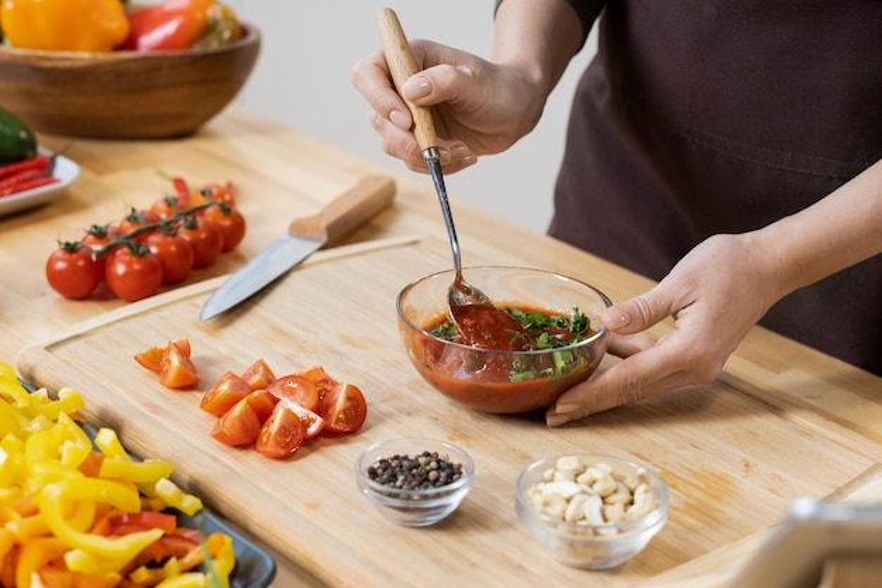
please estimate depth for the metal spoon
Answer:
The camera is 113.9 centimeters from the metal spoon.
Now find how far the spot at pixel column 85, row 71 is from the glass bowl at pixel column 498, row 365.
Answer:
About 57.0 centimeters, straight-line.
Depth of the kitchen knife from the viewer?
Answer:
Roughly 131.5 centimeters from the viewpoint.
